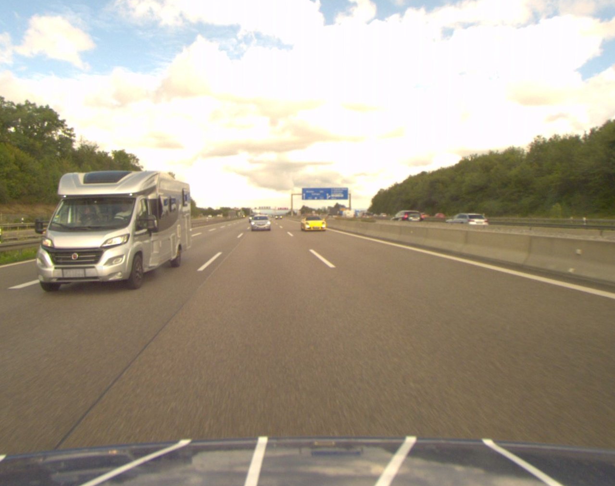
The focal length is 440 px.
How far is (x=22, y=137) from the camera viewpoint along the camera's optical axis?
197 feet

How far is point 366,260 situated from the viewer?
14255 millimetres

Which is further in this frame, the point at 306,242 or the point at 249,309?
the point at 306,242

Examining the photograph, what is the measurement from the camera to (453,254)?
1552 centimetres

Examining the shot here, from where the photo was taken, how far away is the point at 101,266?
833cm

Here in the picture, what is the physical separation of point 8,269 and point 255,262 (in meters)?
8.70

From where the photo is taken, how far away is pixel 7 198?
154 feet

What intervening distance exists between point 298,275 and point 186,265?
4818 millimetres

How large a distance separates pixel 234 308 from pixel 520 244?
809 cm

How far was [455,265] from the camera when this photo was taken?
12.8 metres

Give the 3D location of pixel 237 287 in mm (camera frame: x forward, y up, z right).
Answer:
(9958, -1000, -1676)

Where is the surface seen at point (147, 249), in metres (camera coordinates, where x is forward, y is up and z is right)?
(9.80, -0.15, -3.77)

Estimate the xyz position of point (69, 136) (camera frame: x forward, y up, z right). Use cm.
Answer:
(6983, 1811, -4095)

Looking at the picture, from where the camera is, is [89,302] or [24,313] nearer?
[24,313]

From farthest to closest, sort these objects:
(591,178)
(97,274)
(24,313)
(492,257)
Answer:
1. (591,178)
2. (492,257)
3. (97,274)
4. (24,313)

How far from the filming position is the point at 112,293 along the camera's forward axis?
30.7 feet

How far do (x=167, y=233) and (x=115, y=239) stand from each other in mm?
2892

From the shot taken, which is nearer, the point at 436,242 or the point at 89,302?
the point at 89,302

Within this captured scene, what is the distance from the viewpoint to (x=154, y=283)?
422 inches

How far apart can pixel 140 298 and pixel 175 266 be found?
4.24 m

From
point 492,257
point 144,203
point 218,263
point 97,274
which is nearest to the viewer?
point 97,274

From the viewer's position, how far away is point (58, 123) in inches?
2603

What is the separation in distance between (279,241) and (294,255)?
24.5 ft
